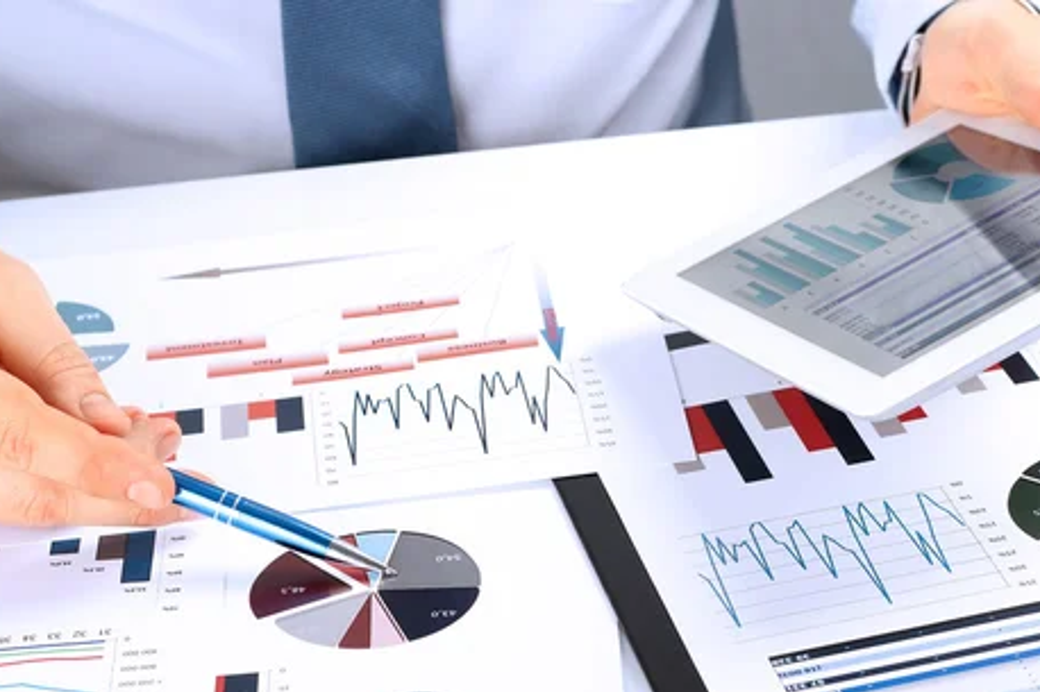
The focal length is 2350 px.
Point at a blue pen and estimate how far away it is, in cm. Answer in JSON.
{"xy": [269, 522], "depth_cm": 88.2}
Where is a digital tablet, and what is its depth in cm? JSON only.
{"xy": [934, 255], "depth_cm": 92.2}
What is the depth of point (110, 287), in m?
1.04
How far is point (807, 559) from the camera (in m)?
0.87
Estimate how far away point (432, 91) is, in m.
1.16
